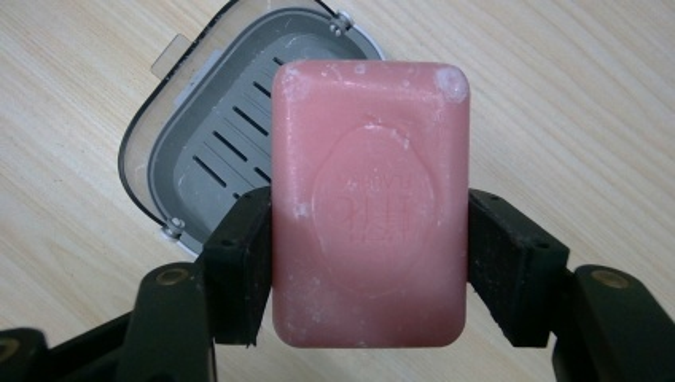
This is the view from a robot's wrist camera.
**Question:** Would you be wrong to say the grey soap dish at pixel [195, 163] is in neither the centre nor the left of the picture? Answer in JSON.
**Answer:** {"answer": "yes"}

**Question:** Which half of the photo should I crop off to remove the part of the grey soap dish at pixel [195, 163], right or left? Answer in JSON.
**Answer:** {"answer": "left"}

